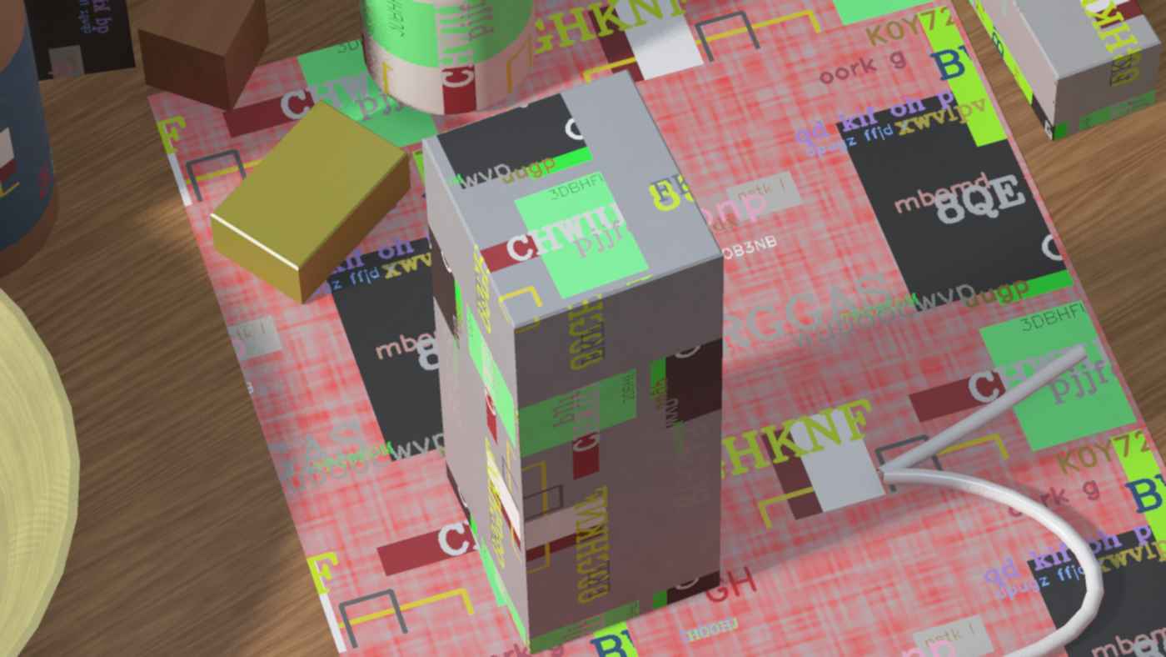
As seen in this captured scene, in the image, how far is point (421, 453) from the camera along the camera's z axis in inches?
65.60

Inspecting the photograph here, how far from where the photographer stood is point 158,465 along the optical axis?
5.465 ft

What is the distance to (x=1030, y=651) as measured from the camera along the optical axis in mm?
1615

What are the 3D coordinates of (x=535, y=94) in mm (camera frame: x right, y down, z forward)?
(-17, -81, 1746)

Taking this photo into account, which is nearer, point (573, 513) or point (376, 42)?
point (573, 513)

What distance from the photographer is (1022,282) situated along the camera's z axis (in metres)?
1.700

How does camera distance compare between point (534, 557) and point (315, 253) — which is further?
point (315, 253)

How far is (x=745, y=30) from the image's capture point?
1760 millimetres

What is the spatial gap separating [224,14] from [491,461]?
23.6 centimetres

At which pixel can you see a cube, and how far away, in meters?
[203, 47], 1.719 meters

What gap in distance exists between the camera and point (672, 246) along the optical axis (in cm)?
147.7

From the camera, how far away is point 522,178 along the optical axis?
1.491 metres

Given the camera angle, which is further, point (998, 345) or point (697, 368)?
point (998, 345)

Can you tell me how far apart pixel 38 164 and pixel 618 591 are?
0.249 metres

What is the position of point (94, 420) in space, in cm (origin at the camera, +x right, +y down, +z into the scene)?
(-16.3, 3.1, 167.6)

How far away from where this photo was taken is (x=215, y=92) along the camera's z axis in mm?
1738

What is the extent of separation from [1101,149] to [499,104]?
208 millimetres

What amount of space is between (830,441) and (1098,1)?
0.184 m
